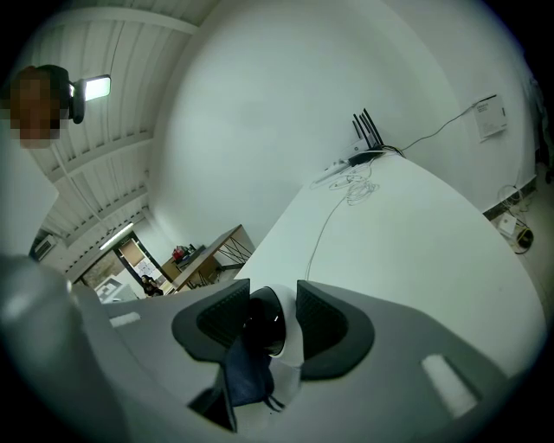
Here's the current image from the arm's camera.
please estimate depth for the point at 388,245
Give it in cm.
17.6 cm

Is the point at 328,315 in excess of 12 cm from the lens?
no

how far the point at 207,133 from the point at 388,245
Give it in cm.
154.5 cm

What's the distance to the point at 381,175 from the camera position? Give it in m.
0.358 m

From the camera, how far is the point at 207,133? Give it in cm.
109.7 cm

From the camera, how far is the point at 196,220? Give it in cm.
201.0 cm

